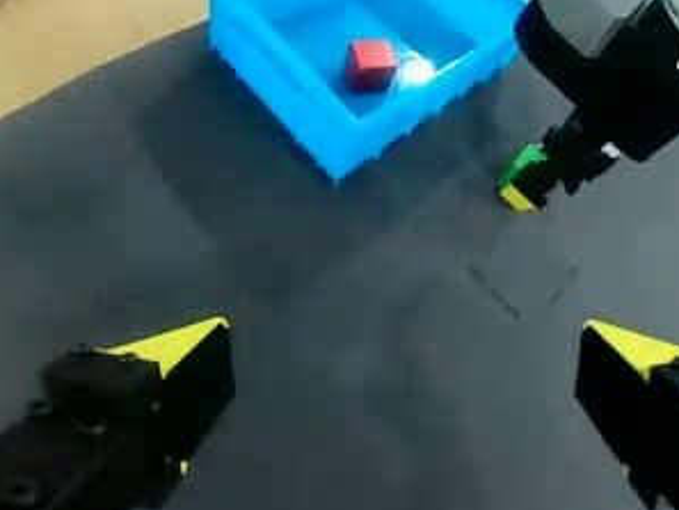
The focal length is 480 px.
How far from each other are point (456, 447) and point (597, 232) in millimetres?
206

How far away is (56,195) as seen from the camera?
27.8 cm

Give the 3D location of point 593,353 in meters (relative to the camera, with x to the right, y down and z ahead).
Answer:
(0.058, 0.026, 0.101)

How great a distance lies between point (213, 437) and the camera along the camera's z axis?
0.246m

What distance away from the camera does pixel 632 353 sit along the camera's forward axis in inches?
3.41

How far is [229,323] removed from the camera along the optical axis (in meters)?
0.273

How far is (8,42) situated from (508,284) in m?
1.546

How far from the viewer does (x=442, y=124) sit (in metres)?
0.357

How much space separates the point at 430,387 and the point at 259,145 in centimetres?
19.4

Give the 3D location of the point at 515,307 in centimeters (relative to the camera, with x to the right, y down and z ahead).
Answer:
(11.6, 3.9, 30.9)

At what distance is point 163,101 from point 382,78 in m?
0.166

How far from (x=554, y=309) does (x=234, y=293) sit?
0.212m

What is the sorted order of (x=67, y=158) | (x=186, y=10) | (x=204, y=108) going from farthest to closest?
(x=186, y=10) → (x=204, y=108) → (x=67, y=158)

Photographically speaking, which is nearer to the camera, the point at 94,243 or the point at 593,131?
the point at 593,131

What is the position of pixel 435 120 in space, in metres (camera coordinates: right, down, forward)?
(0.074, -0.104, 0.358)

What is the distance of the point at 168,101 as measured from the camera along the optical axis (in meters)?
0.324

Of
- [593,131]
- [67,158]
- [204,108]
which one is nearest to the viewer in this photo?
[593,131]

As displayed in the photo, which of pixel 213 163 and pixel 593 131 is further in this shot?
pixel 213 163

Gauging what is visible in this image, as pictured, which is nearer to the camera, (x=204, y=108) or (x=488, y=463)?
(x=488, y=463)

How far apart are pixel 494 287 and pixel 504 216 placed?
58mm

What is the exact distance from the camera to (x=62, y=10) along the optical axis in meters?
1.205

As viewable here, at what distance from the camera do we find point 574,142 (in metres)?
0.247

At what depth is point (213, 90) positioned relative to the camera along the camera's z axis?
33.5cm
